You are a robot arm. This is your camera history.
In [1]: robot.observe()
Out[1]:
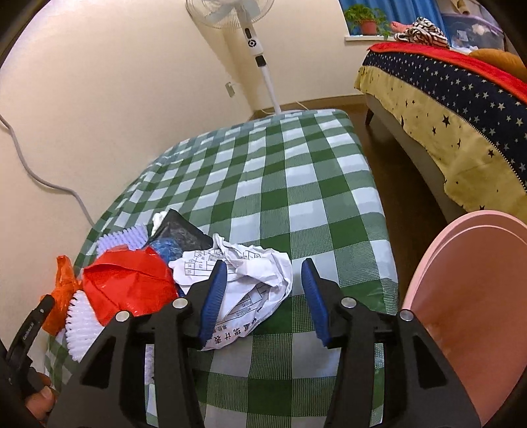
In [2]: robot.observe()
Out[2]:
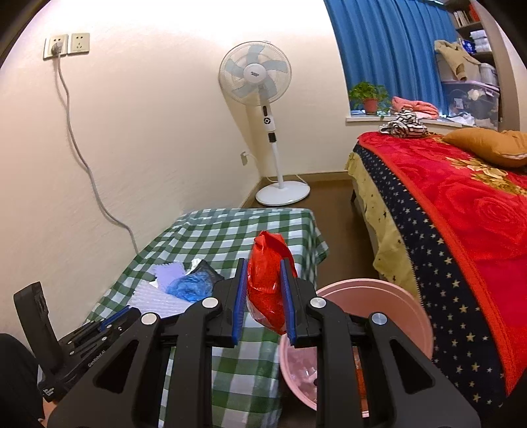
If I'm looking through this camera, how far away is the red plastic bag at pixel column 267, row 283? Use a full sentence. The camera is separated from the red plastic bag at pixel column 267, row 283 by 0.12 m.
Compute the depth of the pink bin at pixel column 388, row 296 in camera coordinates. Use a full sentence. The z-distance from the camera to the pink bin at pixel column 388, row 296 is 0.30 m.
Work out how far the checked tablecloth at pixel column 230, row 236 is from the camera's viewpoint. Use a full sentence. The z-distance from the camera to the checked tablecloth at pixel column 230, row 236 is 0.55 m.
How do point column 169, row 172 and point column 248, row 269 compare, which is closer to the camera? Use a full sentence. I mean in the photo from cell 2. Comparing how far point column 169, row 172 and point column 248, row 269 are from the camera, the nearer is point column 248, row 269.
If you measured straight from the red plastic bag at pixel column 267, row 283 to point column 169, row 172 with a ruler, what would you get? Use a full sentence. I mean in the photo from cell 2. The red plastic bag at pixel column 267, row 283 and point column 169, row 172 sit about 0.71 m from each other.
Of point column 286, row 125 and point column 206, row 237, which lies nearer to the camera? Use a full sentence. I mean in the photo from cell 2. Of point column 286, row 125 and point column 206, row 237, nearest the camera position is point column 206, row 237.
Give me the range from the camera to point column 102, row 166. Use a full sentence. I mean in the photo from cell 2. Relative to the camera, point column 102, row 166 sits at a depth of 0.42 m.
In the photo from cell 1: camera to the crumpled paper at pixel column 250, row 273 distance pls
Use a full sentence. The crumpled paper at pixel column 250, row 273 has a depth from the camera of 0.12 m.
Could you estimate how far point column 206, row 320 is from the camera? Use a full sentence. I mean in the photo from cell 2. Point column 206, row 320 sits 0.07 m from the camera.
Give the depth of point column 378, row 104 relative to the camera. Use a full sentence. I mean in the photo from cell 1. The photo places point column 378, row 104 at a depth of 0.63 m.
